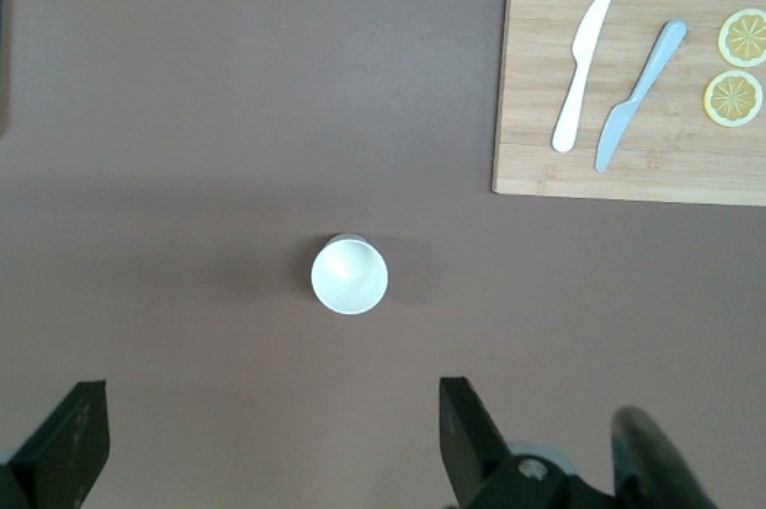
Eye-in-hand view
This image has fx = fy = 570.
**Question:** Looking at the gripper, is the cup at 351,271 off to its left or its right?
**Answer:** right

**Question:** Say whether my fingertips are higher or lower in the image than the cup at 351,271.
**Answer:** lower

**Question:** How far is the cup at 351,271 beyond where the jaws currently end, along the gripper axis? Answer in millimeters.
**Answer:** about 395 mm

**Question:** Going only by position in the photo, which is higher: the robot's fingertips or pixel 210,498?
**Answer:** the robot's fingertips

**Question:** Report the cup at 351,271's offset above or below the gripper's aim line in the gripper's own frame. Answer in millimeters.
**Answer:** 75 mm down

